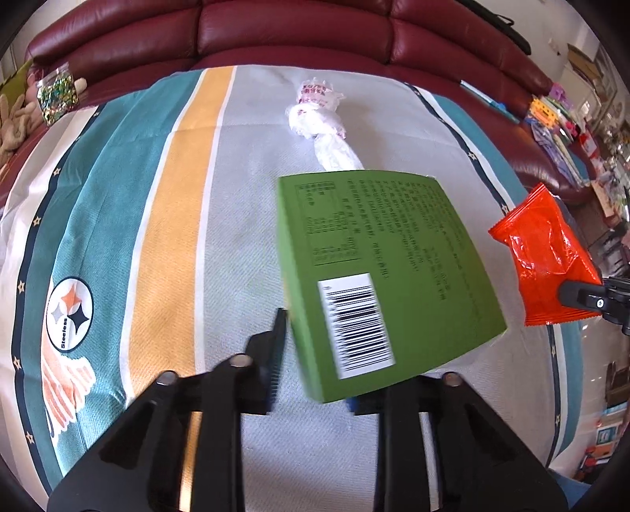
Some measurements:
Quick check: how far is the point at (166,135) from the point at (301,397)? Give it in cm. Number only.
=> 26.3
What's the z-distance of the point at (480,267) from the camera? Give it in cm. Number only.
=> 9.2
How far do you reckon the point at (480,267) is from the point at (347,60)? Give it in cm. Number only.
=> 77.8
What's the distance to the point at (313,290) from the camera position? Give it in cm. Number only.
=> 8.2
From the camera, how far is the point at (459,180)? Give it in cm. Number only.
=> 22.2
Is the camera more than 10cm away from the point at (166,135)? Return a boolean.
=> true
